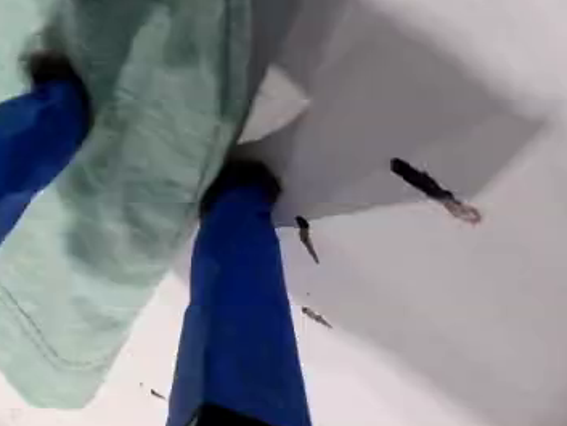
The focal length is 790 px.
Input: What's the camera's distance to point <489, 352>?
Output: 134 mm
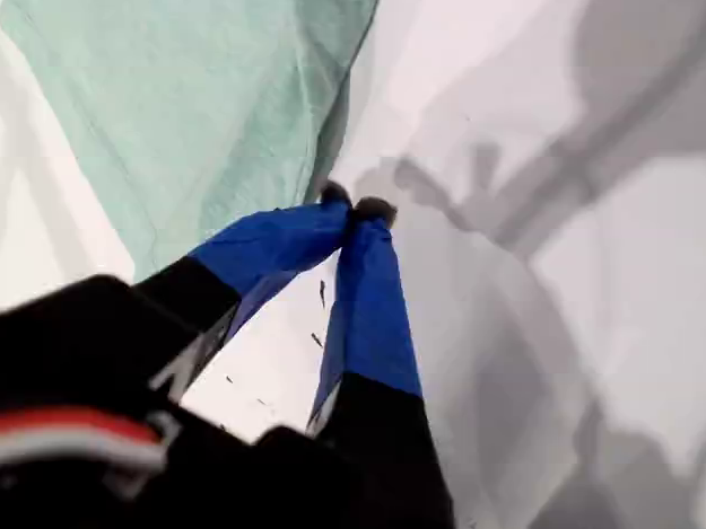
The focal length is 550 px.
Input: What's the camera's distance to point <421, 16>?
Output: 154 mm
